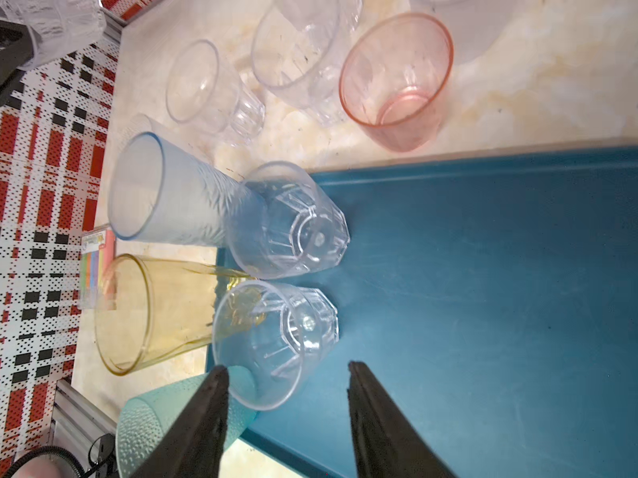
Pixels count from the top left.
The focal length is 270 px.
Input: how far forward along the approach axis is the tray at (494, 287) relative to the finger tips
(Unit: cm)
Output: Around 10.2 centimetres forward.
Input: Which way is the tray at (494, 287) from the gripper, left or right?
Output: Right, no doubt.
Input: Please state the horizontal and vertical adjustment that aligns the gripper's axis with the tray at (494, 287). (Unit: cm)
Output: Go 15.5 centimetres right and 3.4 centimetres down.
